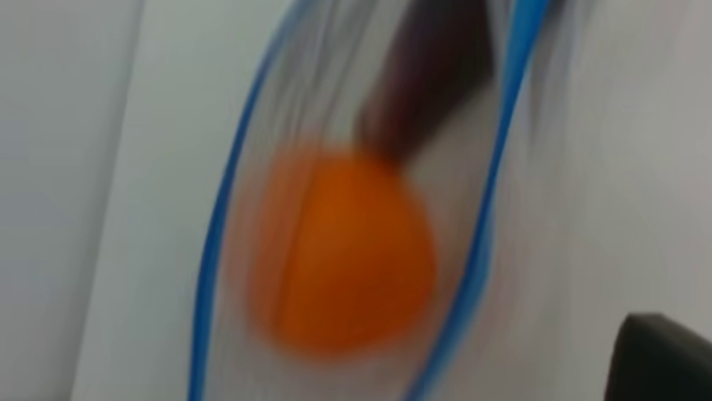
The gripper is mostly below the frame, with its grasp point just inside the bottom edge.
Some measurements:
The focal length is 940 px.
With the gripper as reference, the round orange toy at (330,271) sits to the right.
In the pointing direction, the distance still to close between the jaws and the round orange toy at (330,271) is 0.239 meters.
